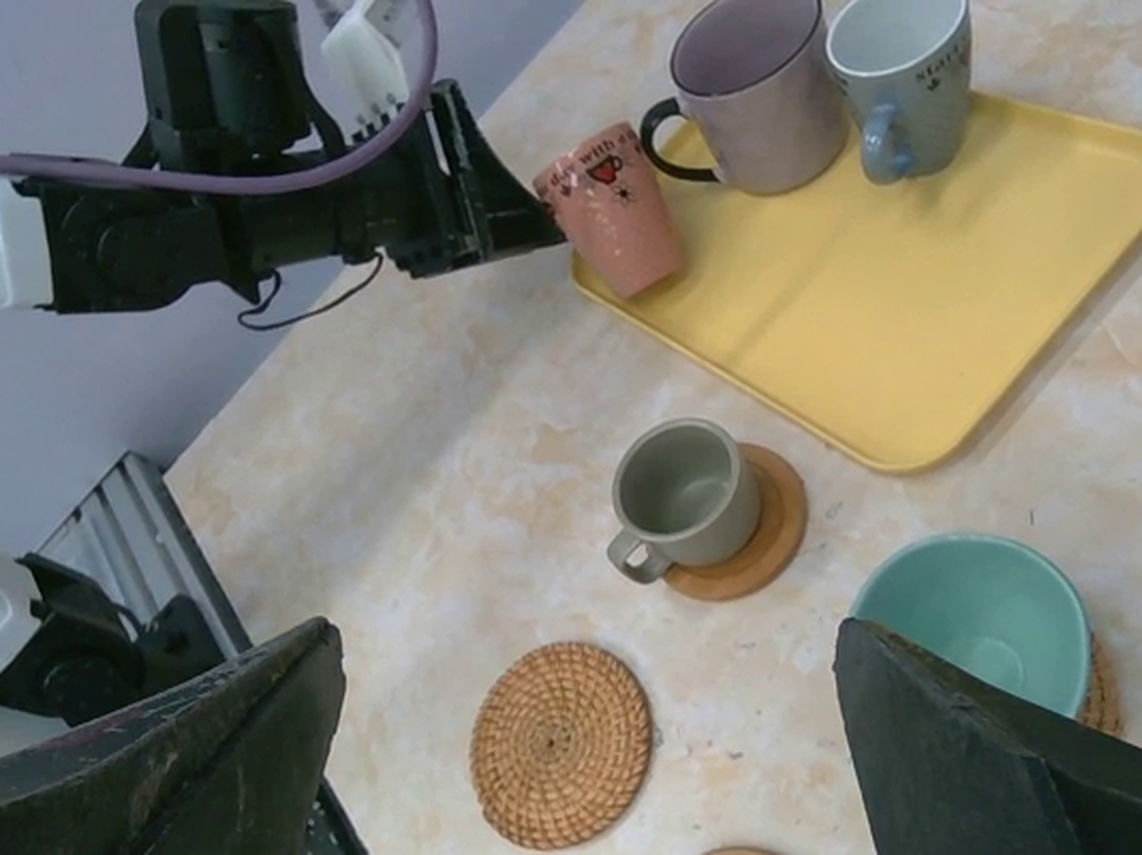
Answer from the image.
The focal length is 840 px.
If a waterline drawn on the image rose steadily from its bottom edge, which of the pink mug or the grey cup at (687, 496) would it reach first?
The grey cup

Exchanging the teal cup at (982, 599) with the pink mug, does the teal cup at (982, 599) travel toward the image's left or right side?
Left

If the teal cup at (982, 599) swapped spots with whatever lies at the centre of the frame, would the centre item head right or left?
Right

